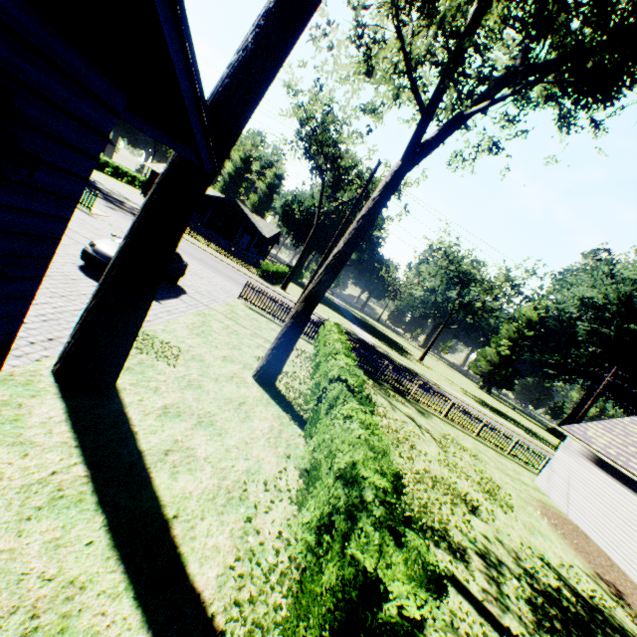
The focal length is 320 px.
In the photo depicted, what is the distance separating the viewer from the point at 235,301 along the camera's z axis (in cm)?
1875

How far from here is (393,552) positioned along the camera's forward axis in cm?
367

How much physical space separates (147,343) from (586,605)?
44.6ft

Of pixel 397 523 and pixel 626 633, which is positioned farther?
pixel 626 633

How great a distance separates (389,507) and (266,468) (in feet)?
9.36

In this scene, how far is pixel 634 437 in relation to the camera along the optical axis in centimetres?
1616

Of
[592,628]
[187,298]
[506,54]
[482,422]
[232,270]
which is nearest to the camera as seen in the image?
[592,628]

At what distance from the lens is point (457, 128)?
9.48m

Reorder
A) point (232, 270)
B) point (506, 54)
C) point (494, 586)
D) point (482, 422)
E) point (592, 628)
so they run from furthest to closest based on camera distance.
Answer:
point (232, 270) → point (482, 422) → point (506, 54) → point (592, 628) → point (494, 586)

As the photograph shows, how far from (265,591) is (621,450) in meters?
19.2

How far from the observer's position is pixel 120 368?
6023 millimetres

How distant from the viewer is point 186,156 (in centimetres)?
426

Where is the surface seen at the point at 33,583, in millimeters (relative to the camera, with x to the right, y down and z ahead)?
(-2745, 2554, 3066)

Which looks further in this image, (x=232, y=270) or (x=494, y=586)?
(x=232, y=270)

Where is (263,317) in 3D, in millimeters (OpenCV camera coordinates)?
(-3282, -89, 18922)

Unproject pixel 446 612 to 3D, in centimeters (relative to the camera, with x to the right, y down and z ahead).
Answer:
(224, 516, 559)

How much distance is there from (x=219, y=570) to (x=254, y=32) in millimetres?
7844

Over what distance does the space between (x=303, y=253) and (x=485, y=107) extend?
93.9 feet

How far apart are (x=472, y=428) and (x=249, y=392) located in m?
17.4

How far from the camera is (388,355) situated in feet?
112

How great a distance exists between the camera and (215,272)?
23.7 meters

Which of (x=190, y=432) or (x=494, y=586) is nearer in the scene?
(x=190, y=432)

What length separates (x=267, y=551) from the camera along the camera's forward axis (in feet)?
15.6
